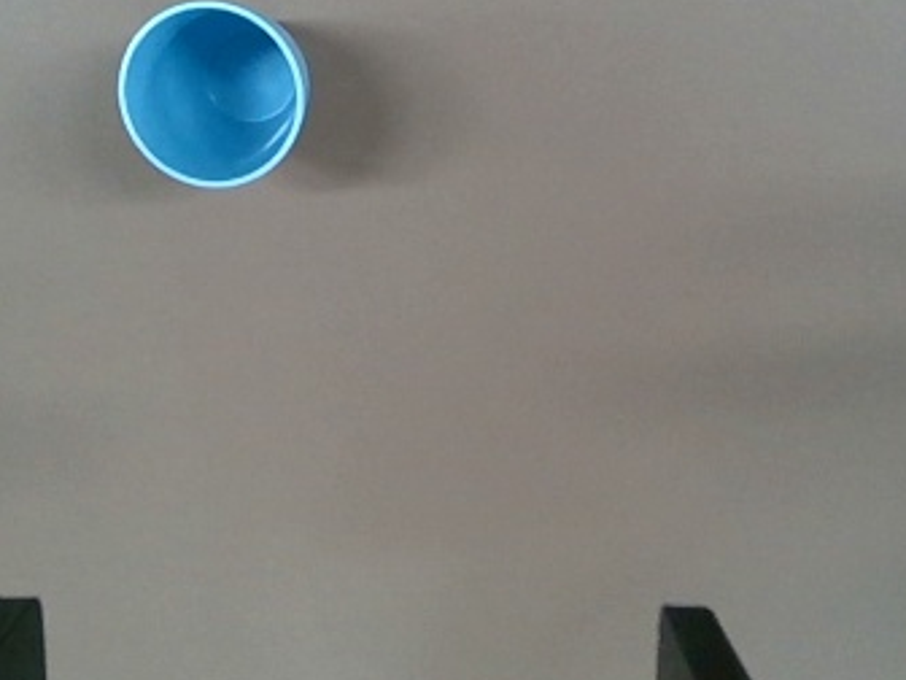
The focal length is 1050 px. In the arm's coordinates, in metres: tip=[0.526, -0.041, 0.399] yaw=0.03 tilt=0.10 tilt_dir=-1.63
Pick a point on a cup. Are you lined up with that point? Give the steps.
Cup: at (211, 79)
Spot straight below the gripper: (408, 198)
Error right in the image ≈ -0.100 m
Error up in the image ≈ 0.064 m
Image right, in the arm's axes = (cos(yaw), sin(yaw)) = (cos(0.03), sin(0.03)) = (1.000, 0.030)
Image up, in the arm's axes = (-sin(yaw), cos(yaw)) = (-0.030, 1.000)
Move = error right × image right + error up × image up = -0.100 × (1.000, 0.030) + 0.064 × (-0.030, 1.000) = (-0.102, 0.061) m
New position = tip + move = (0.526, -0.041) + (-0.102, 0.061) = (0.424, 0.020) m
Length of the move = √((-0.102)² + 0.061²) = 0.119 m
Lined up (within 0.02 m)? 0.119 ≥ 0.02, so no
